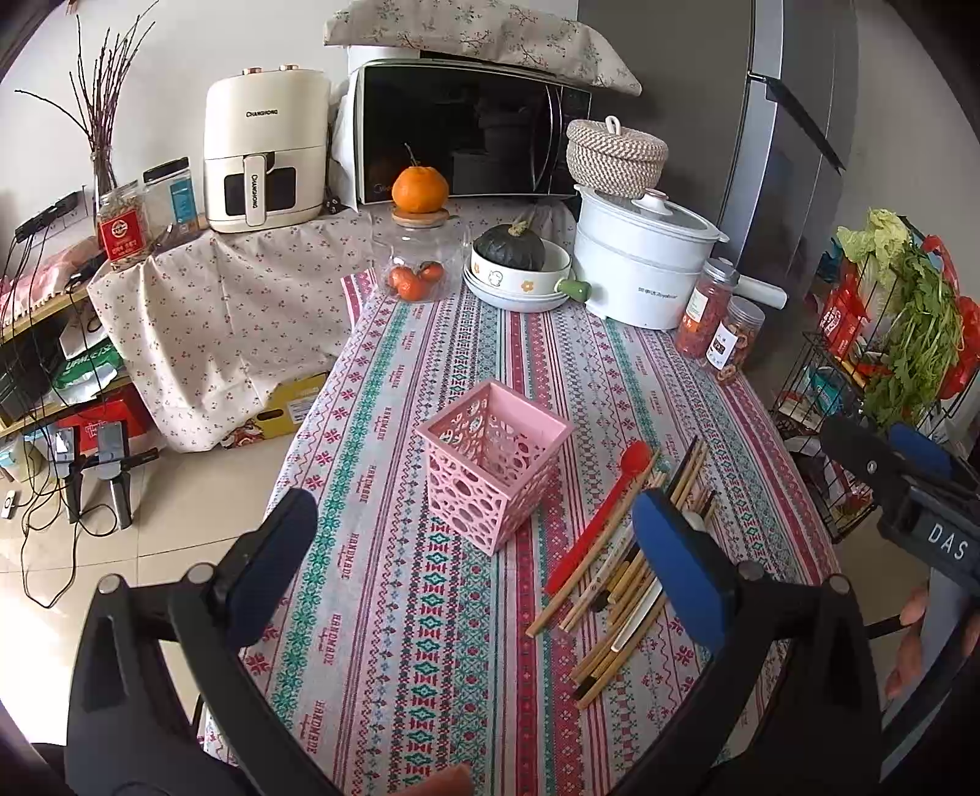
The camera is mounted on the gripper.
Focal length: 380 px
Question: What length does the squash at pixel (505, 244) have, in metres? Just the number.
Answer: 0.101

Question: What's the straight distance from the red spoon at pixel (637, 454) over to the white pot at pixel (641, 253), in metres? Just the number.
Answer: 0.274

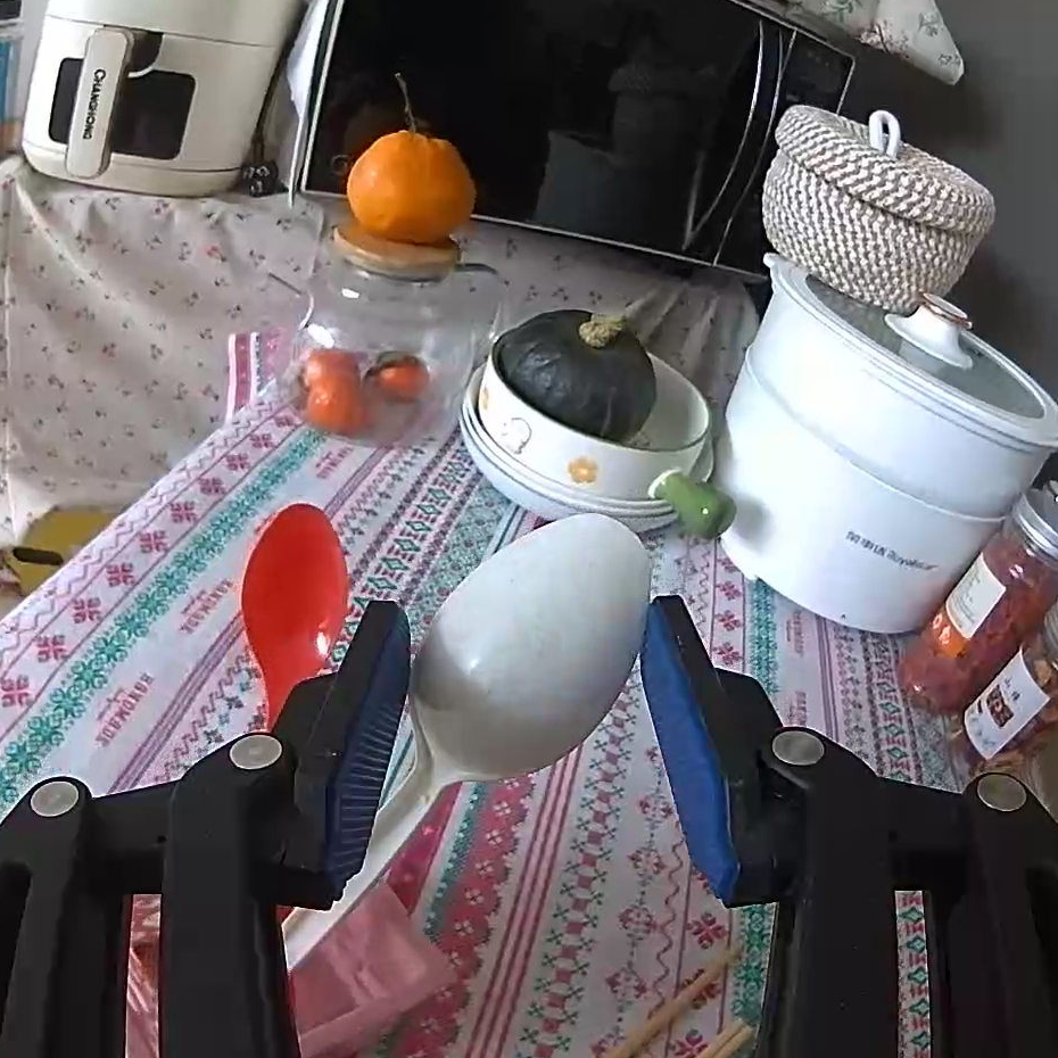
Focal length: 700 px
Question: What length does the dark green squash have, in metres? Just the number.
Answer: 0.101

Question: What's the straight distance from the red spoon at pixel (294, 586) over to the dark green squash at pixel (571, 365), in metres? Just the number.
Answer: 0.274

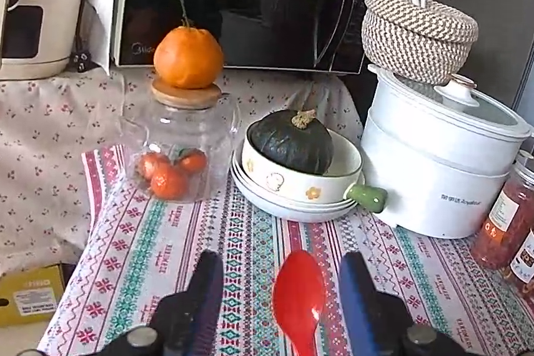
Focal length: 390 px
Question: What's the straight distance from the squash at pixel (288, 138) over to the white pot at pixel (454, 123), in metres? Just the number.
Answer: 0.190

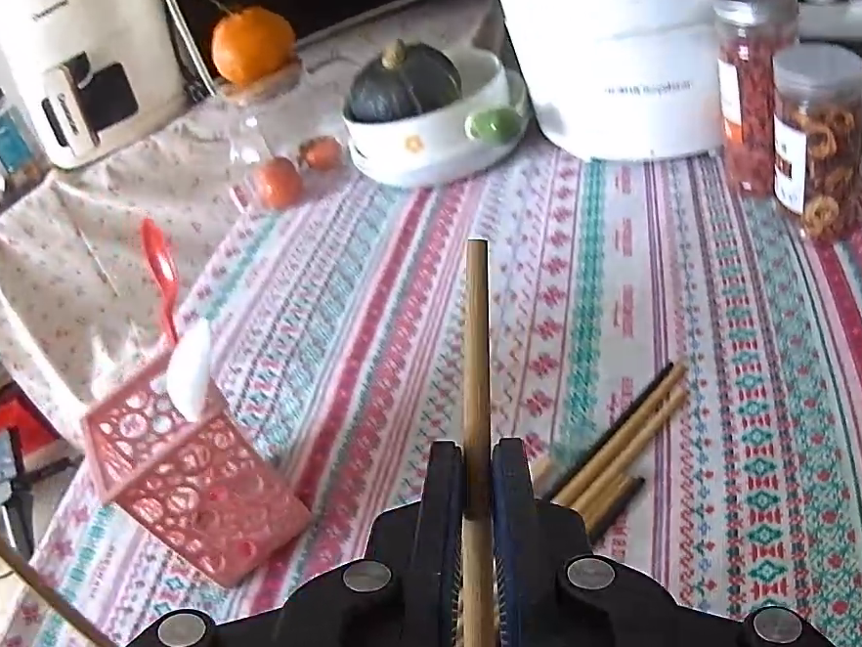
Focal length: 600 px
Question: What's the straight distance from the dark green squash at pixel (413, 77) over to the pink basket at pixel (191, 483), in metres? Just the number.
Answer: 0.369

